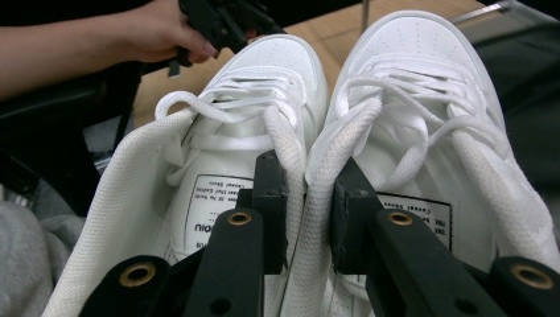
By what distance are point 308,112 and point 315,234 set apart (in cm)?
7.9

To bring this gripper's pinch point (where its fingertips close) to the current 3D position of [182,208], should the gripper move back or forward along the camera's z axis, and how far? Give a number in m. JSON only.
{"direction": "forward", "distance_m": 0.021}

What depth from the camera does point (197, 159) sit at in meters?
0.146

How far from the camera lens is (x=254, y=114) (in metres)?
0.142

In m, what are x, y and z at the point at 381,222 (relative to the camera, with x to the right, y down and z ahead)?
(0.025, 0.016, 0.070)

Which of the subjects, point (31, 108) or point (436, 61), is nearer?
point (436, 61)

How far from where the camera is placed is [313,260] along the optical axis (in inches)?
3.55

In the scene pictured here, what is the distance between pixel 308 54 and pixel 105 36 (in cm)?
27.5

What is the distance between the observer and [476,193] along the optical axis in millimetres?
96

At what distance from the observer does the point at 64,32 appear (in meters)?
0.326

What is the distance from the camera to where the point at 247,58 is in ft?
0.593

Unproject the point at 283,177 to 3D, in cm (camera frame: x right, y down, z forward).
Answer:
(0.1, 0.6, 8.9)

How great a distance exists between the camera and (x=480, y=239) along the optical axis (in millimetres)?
94

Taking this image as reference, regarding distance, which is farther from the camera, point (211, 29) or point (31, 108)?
point (31, 108)

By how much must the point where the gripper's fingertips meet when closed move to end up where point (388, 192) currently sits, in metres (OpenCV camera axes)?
(0.038, 0.008, 0.010)

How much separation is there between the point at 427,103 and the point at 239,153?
0.295 feet

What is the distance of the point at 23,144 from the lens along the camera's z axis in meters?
0.364

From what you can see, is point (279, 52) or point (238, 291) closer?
point (238, 291)

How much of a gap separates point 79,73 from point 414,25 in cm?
37.4

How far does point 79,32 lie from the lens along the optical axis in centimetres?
32.6

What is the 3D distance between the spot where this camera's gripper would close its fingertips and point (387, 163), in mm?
46

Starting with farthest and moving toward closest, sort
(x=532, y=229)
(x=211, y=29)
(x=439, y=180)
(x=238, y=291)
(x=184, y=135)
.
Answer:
(x=211, y=29)
(x=184, y=135)
(x=439, y=180)
(x=532, y=229)
(x=238, y=291)

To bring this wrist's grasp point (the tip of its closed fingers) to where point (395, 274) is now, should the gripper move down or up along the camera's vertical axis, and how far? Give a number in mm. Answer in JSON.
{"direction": "down", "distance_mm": 18}

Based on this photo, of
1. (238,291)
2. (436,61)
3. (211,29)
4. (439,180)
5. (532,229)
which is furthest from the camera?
(211,29)

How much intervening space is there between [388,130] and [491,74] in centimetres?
28.3

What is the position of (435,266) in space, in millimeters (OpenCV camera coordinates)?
(31, 21, 56)

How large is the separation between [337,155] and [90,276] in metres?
0.084
